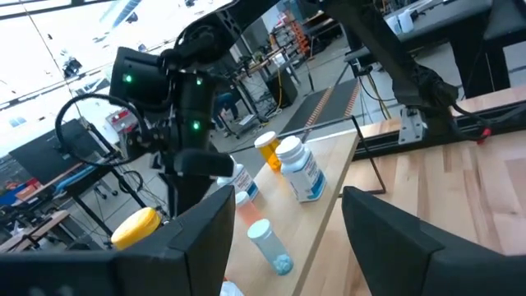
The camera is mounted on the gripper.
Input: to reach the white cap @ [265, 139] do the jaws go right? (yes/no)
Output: no
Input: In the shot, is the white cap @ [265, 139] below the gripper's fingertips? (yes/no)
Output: No.
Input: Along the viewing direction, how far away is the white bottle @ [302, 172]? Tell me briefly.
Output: Close to 35.2cm.
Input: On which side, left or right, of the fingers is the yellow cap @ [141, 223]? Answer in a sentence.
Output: I'm going with left.
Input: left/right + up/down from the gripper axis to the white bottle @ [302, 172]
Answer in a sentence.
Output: It's 3.7cm right and 9.2cm down.
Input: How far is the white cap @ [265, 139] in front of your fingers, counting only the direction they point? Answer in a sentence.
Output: It's 37.3cm.
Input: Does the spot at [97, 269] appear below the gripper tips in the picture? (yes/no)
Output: Yes.
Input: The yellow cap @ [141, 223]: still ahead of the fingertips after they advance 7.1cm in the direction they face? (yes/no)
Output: yes
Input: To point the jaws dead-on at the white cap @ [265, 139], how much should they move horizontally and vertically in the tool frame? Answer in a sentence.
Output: It's 1.1cm left and 9.3cm down in the gripper's frame.
